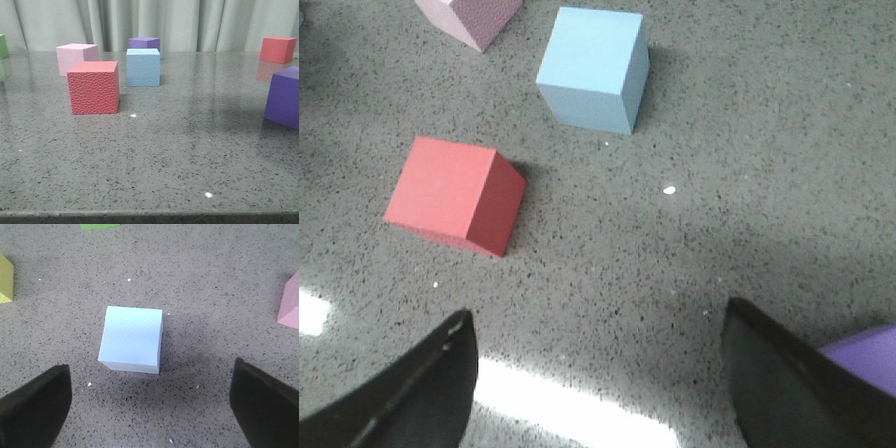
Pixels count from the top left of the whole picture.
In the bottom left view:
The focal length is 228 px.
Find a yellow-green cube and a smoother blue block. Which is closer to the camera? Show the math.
Yellow-green cube: at (5, 279), depth ≈ 32.2 cm
Smoother blue block: at (132, 339), depth ≈ 23.4 cm
Compare the depths: 23.4 < 32.2
Closer to the camera: smoother blue block
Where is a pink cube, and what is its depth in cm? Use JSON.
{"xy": [289, 306], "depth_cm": 26.7}
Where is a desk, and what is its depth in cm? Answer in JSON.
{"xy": [210, 280], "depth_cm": 32.2}
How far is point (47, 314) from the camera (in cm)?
32.2
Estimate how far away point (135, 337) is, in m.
0.23
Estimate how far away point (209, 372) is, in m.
0.28
